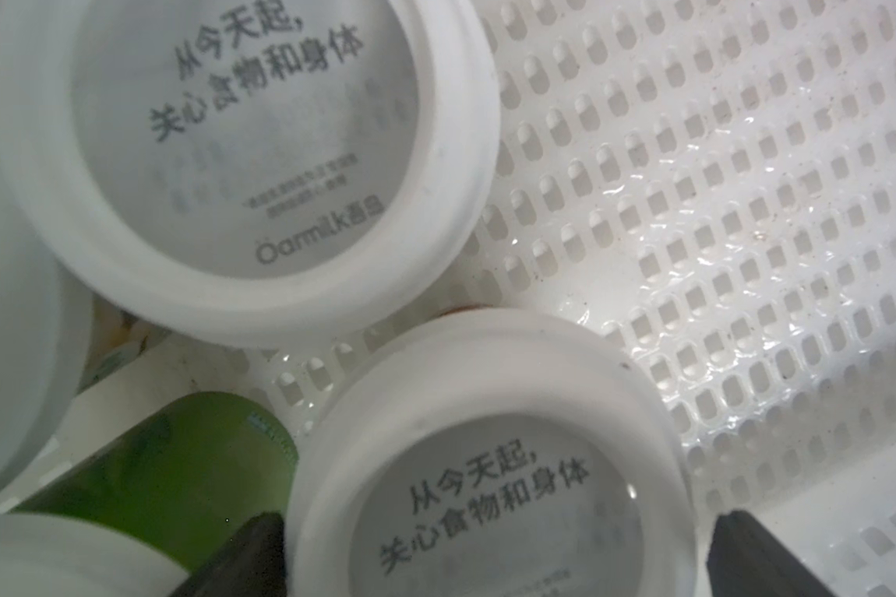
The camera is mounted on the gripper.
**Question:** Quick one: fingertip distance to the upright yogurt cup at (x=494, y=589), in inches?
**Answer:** approx. 0.3 in

